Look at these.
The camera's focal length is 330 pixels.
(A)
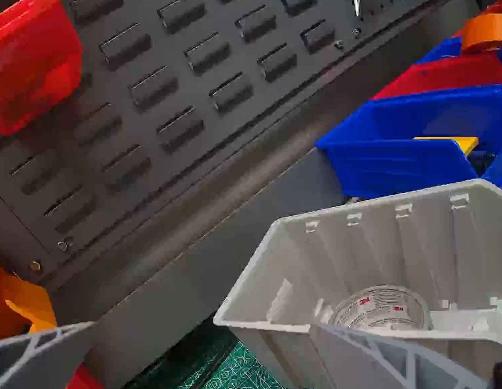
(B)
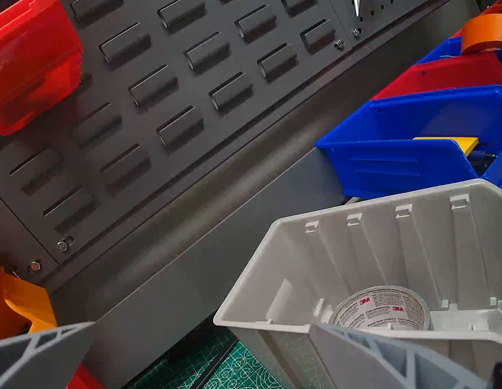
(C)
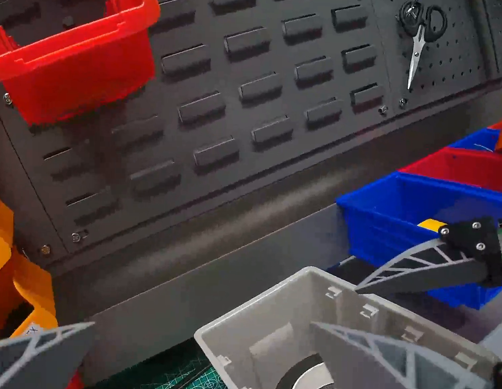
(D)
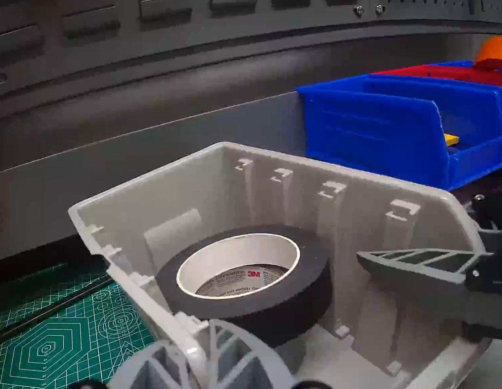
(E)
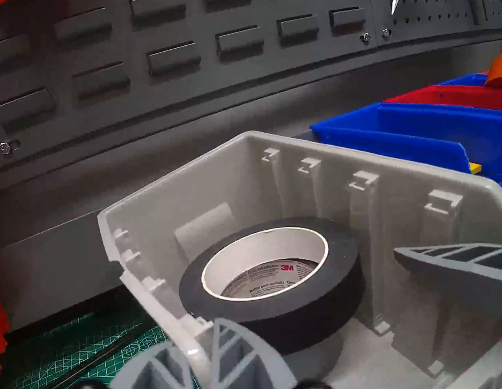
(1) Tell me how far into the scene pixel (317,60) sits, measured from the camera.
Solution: 0.392 metres
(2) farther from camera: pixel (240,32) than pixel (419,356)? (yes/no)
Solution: yes
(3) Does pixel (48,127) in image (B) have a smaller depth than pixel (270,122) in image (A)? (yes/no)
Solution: yes
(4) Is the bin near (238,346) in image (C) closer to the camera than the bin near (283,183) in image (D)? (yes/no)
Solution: no
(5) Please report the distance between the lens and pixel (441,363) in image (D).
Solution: 0.127 metres
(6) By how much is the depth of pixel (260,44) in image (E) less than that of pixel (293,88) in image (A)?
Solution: 0.065 metres
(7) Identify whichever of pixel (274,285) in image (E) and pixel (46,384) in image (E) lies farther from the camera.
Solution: pixel (46,384) in image (E)
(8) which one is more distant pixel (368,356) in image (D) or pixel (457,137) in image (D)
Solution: pixel (457,137) in image (D)
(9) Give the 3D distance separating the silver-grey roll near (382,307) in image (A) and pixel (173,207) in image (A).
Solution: 0.241 metres
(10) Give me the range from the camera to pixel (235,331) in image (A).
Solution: 0.255 metres
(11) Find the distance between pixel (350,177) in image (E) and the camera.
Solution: 0.203 metres
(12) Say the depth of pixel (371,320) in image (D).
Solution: 0.206 metres
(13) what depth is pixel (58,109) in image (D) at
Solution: 0.299 metres
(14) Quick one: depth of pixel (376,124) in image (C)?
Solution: 0.467 metres
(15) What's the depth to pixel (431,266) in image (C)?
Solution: 0.197 metres
